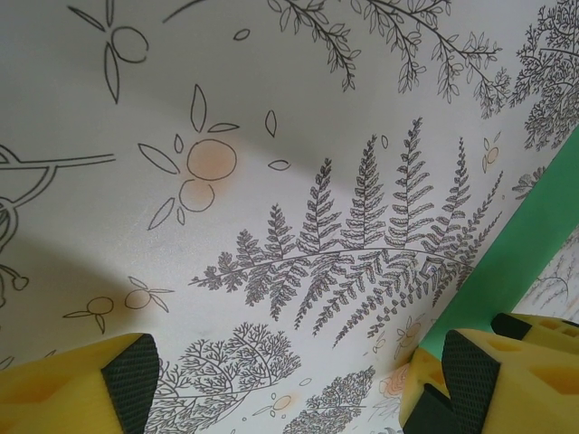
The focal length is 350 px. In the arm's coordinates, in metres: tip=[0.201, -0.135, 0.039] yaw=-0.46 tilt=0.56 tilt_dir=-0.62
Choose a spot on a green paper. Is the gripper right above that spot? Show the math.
Green paper: pixel (545, 217)
Where the gripper would land: (251, 284)
Offset right in the picture ≈ 0.193 m
Offset up in the picture ≈ -0.034 m (as if seen from straight overhead; perspective puts the point's pixel above the landing spot)
Picture right, in the arm's axes = (cos(yaw), sin(yaw)) = (cos(-0.46), sin(-0.46)) = (0.896, -0.444)
Picture up, in the arm's axes = (-sin(yaw), cos(yaw)) = (0.444, 0.896)
Move = offset right × picture right + offset up × picture up = 0.193 × (0.896, -0.444) + (-0.034) × (0.444, 0.896) = (0.158, -0.116) m
Target = tip + move = (0.201, -0.135) + (0.158, -0.116) = (0.359, -0.251) m
Length of the move = √(0.158² + (-0.116)²) = 0.196 m
Lined up (within 0.02 m)? 0.196 ≥ 0.02, so no
